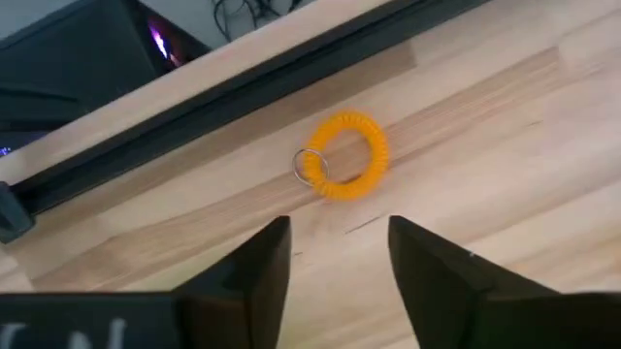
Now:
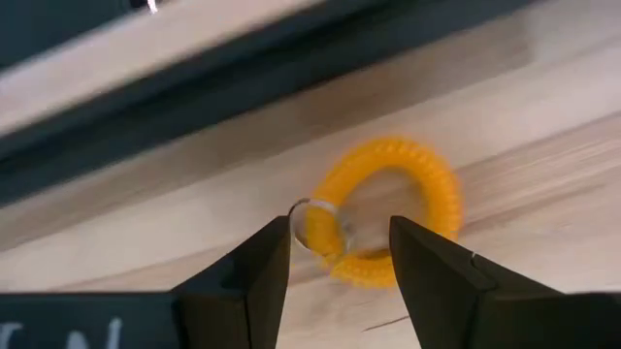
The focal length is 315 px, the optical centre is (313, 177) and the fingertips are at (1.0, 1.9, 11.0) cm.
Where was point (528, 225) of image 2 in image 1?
[431, 157]
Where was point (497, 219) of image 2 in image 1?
[412, 155]
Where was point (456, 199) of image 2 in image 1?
[385, 147]
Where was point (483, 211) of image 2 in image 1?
[403, 151]
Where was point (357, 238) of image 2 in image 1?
[335, 172]
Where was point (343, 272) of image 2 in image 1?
[328, 194]
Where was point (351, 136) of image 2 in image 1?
[326, 114]
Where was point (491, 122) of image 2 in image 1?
[401, 100]
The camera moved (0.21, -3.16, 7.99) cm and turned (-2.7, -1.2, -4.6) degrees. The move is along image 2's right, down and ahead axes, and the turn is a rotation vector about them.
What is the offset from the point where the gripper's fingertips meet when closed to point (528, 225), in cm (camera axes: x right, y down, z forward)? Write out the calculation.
In image 1: (431, 157)
Lens distortion: small
With the camera's turn undone = (431, 157) rotated by (2.7, 1.2, 4.6) degrees = (441, 152)
Parallax in x = 441 - 528 = -87 px
Pixels from centre = 441 - 313 = 128 px
Depth = (focal length * move right - pixels from centre * move ahead) / parallax = (315 * 0.21 - 128 * 7.99) / (-87) = (66.15 - 1022.72) / (-87) = -956.57 / (-87) = 11.0 cm
Right of the camera = (x - centre x) * depth / focal length = (528 - 313) * 11.0 / 315 = 7.5 cm
Down from the camera = (y - centre y) * depth / focal length = (225 - 177) * 11.0 / 315 = 1.7 cm
From the fingertips = (right, down, depth) - fingertips = (7.5, 1.7, 11.0) - (1.0, 1.9, 11.0) = (6.5, -0.2, 0.0) cm
Would the fingertips close on that exact spot? no
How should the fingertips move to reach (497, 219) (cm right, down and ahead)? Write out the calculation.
In image 1: (412, 155)
Lens distortion: small
With the camera's turn undone = (412, 155) rotated by (2.7, 1.2, 4.6) degrees = (422, 148)
Parallax in x = 422 - 497 = -75 px
Pixels from centre = 422 - 313 = 109 px
Depth = (focal length * move right - pixels from centre * move ahead) / parallax = (315 * 0.21 - 109 * 7.99) / (-75) = (66.15 - 870.91) / (-75) = -804.76 / (-75) = 10.7 cm
Right of the camera = (x - centre x) * depth / focal length = (497 - 313) * 10.7 / 315 = 6.3 cm
Down from the camera = (y - centre y) * depth / focal length = (219 - 177) * 10.7 / 315 = 1.4 cm
From the fingertips = (right, down, depth) - fingertips = (6.3, 1.4, 10.7) - (1.0, 1.9, 11.0) = (5.3, -0.5, -0.3) cm
Would the fingertips close on that exact spot? no
